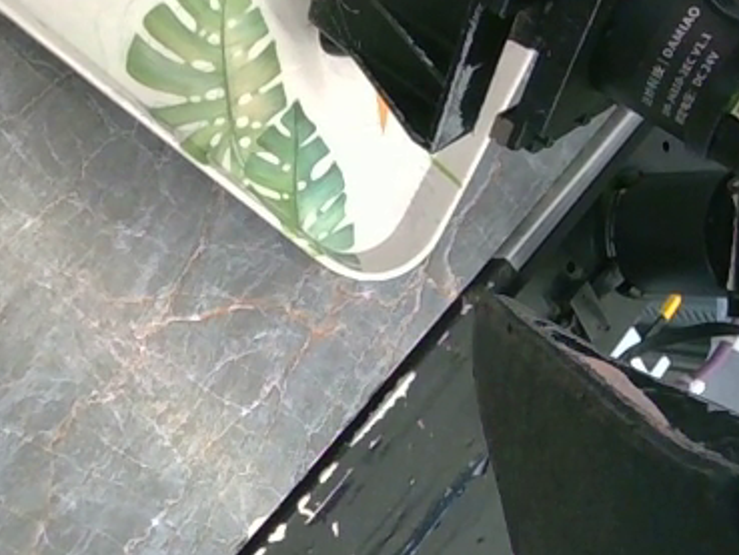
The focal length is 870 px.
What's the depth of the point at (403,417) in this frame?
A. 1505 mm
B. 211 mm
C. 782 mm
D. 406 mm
D
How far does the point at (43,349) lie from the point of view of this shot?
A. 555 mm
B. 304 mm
B
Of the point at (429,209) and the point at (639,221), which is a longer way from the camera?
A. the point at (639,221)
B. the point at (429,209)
A
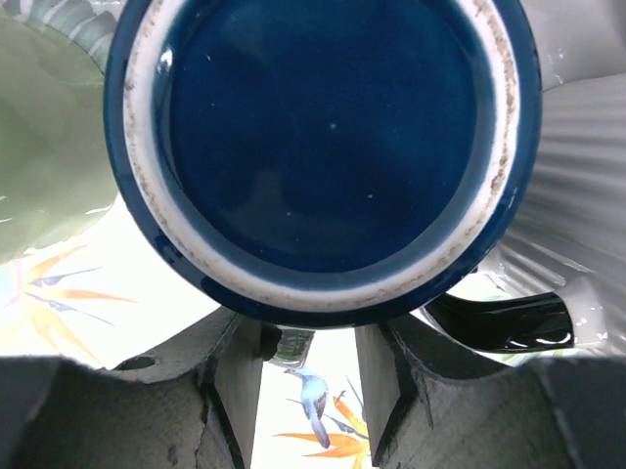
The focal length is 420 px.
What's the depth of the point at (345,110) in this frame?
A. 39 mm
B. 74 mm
B
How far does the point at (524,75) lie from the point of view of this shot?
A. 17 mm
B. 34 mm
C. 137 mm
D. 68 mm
D
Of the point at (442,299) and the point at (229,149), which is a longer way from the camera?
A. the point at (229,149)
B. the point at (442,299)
B
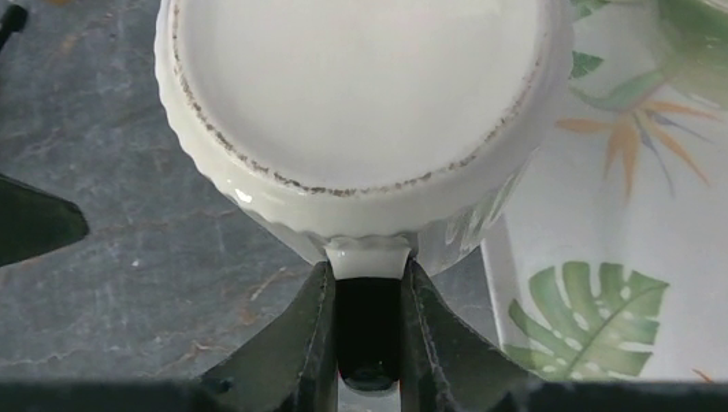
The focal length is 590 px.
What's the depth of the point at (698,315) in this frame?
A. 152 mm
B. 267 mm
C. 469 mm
B
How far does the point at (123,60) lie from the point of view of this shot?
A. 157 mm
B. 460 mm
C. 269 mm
B
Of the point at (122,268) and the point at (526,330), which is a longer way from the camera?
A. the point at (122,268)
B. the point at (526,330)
A
